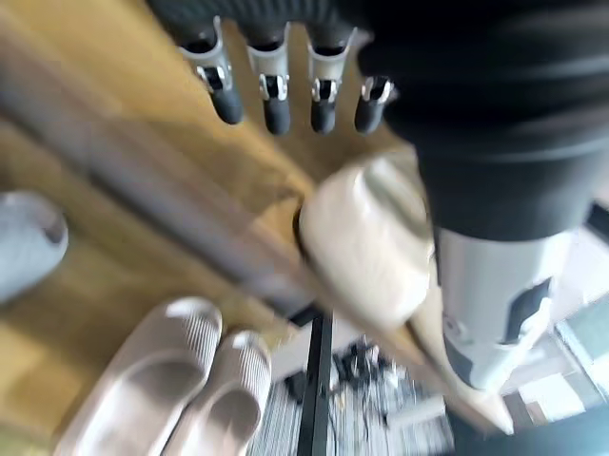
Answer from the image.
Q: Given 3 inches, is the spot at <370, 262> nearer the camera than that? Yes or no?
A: no
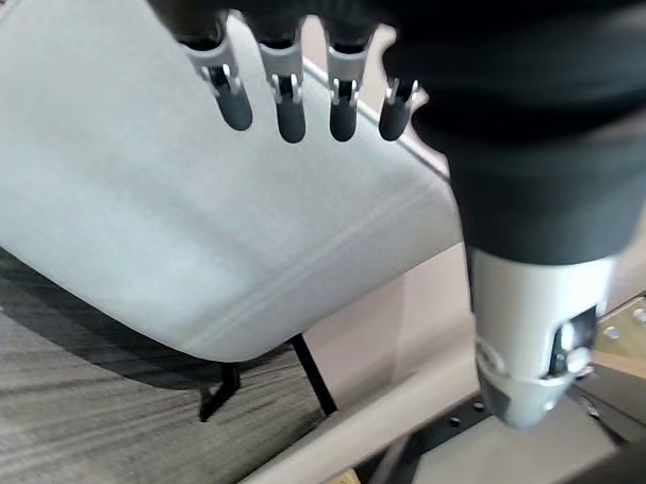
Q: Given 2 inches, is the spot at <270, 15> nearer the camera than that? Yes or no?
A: no
